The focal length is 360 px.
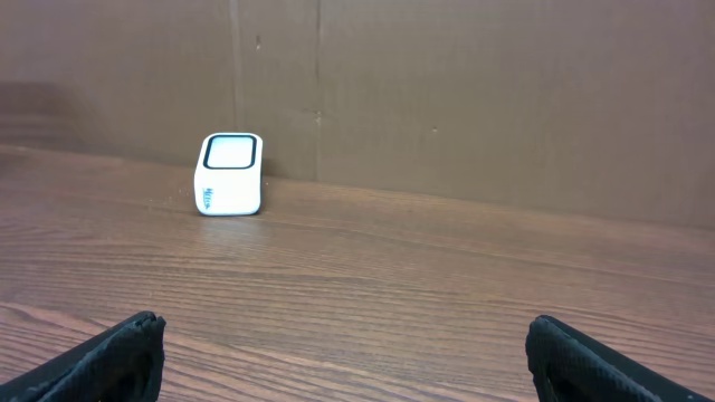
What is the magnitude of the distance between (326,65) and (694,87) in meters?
0.518

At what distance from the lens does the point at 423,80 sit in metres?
0.554

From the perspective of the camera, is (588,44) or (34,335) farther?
(588,44)

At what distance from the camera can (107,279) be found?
15.05 inches

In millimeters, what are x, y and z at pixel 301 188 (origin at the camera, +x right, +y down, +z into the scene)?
(-92, -20, 624)

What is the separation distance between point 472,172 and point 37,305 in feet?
1.894

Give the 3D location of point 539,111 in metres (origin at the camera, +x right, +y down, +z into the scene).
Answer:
(0.277, -0.133, 0.540)

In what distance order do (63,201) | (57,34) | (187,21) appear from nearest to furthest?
(63,201)
(187,21)
(57,34)

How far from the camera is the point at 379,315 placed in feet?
1.181

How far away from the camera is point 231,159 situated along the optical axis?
531mm

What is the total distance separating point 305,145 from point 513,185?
14.00 inches

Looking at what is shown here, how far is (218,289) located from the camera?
0.380 metres

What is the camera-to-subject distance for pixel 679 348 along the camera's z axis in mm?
343

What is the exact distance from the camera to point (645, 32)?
478mm

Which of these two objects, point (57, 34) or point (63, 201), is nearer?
point (63, 201)

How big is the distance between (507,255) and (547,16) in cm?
33.1

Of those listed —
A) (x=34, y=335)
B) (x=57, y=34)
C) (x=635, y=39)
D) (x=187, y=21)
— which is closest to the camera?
(x=34, y=335)

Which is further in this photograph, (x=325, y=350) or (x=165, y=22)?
(x=165, y=22)

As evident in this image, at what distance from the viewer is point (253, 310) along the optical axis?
0.355m

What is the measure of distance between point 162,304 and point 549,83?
0.570 m

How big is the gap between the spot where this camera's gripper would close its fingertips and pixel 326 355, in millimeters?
241

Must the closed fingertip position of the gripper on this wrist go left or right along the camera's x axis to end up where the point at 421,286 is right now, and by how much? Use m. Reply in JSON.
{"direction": "right", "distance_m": 0.075}

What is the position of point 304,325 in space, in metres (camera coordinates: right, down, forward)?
(-0.047, 0.119, 0.342)

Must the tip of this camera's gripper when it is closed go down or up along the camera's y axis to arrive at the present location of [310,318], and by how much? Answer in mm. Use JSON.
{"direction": "down", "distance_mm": 80}

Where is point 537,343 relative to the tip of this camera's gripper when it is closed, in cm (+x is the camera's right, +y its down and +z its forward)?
(4.6, 0.1, -0.4)

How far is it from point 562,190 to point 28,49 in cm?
97.7

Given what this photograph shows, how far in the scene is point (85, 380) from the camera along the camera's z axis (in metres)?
0.068
